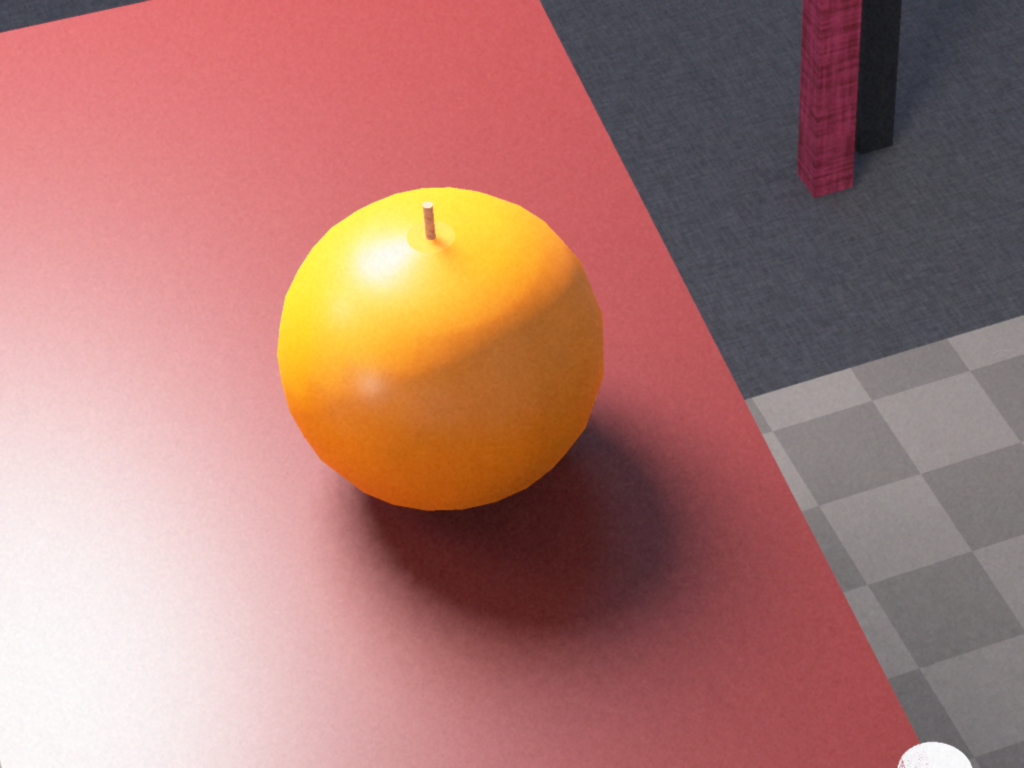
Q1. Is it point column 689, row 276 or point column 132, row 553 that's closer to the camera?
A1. Going with point column 132, row 553.

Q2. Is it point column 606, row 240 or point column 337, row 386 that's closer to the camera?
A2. Going with point column 337, row 386.

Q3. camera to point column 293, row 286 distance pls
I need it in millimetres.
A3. It's about 660 millimetres away.

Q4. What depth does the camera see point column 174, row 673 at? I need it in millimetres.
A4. It's about 649 millimetres away.

